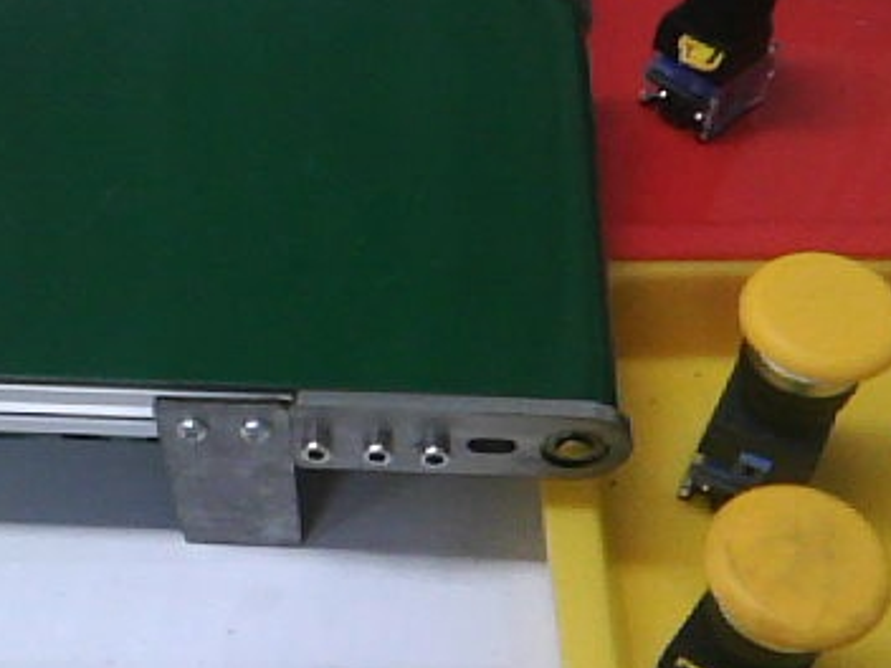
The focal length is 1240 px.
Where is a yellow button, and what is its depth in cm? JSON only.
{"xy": [801, 578], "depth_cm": 26.0}
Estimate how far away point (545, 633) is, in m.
0.340
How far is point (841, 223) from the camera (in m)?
0.408
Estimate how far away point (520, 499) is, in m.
0.363
